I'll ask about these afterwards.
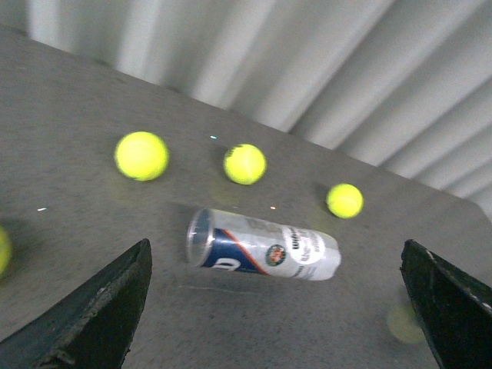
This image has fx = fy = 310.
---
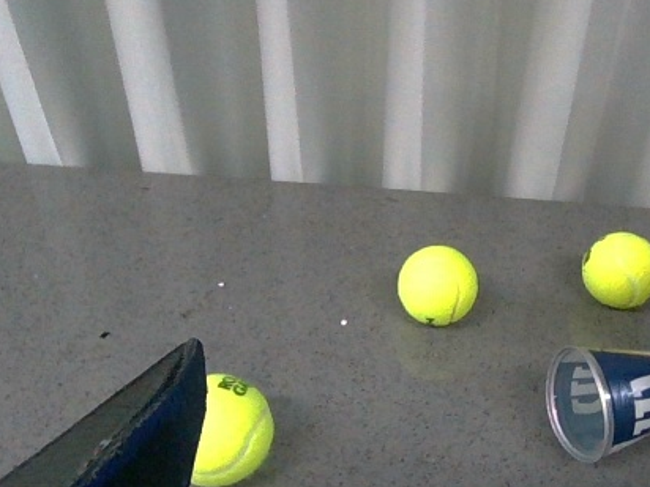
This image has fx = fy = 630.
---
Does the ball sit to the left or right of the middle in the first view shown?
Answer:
Left
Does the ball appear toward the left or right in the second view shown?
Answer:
Right
